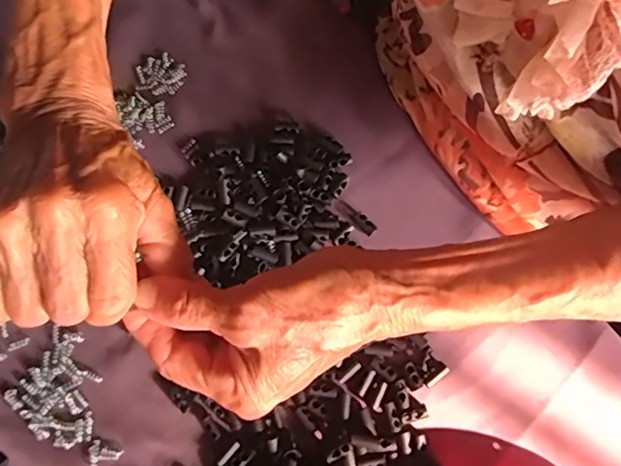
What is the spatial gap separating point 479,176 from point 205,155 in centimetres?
19.5

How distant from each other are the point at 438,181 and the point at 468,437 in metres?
0.173

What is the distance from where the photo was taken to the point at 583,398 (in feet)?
1.197

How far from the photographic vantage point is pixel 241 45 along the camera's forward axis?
40.8 cm

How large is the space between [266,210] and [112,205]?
0.174 meters

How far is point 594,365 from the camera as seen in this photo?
1.224ft

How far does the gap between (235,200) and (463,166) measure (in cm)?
16.0

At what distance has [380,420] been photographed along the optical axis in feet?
1.155

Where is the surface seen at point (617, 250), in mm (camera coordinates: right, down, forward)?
(144, 8, 261)

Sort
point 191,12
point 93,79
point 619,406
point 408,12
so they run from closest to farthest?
point 93,79 < point 408,12 < point 619,406 < point 191,12

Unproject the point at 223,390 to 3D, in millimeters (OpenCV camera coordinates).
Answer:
(-37, 67, 231)

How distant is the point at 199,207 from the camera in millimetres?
378

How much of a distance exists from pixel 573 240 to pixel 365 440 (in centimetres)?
17.5

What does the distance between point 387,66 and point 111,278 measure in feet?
0.871

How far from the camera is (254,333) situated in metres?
0.219

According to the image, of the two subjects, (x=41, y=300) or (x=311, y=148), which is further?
(x=311, y=148)

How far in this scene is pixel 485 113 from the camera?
0.313 m

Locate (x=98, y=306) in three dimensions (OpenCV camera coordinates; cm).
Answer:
(-8.7, 3.0, 21.6)

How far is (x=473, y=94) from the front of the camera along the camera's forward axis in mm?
306

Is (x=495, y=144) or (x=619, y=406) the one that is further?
(x=619, y=406)

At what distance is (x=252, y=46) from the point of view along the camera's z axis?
40.9cm

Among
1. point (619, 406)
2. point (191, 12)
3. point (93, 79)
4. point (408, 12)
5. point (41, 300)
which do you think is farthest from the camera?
point (191, 12)

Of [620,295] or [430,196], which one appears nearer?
[620,295]
